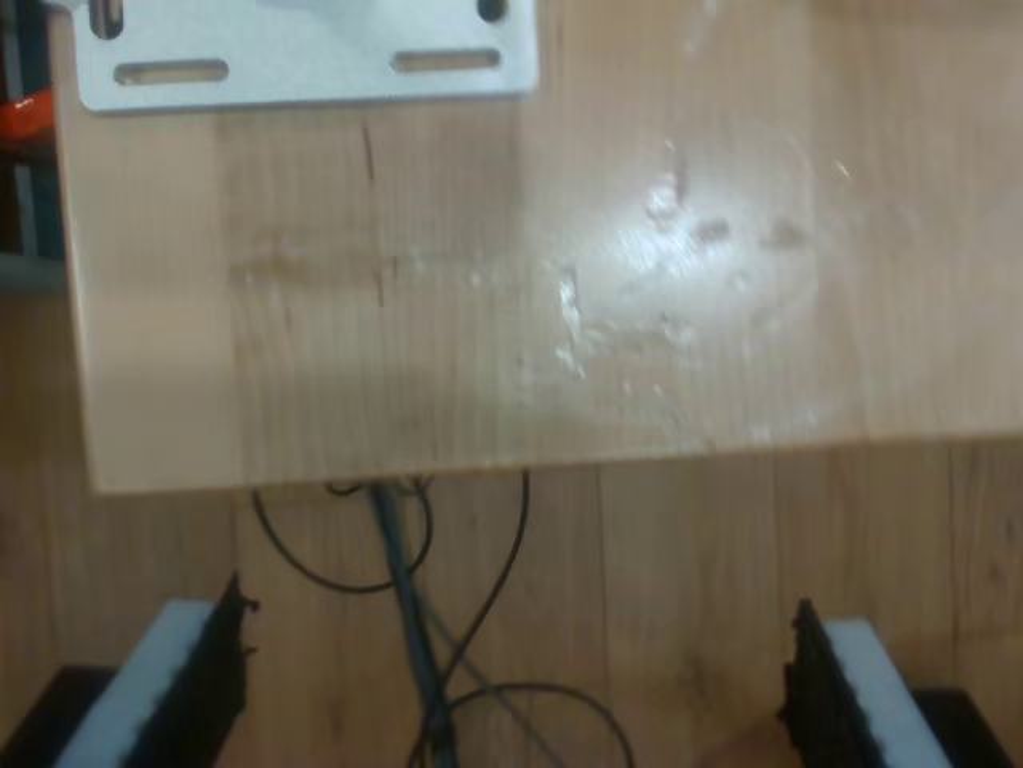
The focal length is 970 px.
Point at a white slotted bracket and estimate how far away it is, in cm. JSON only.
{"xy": [306, 55], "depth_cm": 26.8}
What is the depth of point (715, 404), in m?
0.298
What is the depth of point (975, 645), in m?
1.184
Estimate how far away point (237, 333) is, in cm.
28.1
